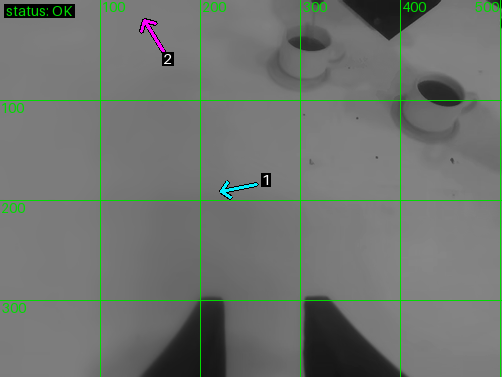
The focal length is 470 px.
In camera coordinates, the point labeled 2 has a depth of 0.553 meters.
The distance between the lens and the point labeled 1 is 0.409 meters.
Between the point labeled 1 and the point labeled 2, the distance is 0.263 meters.
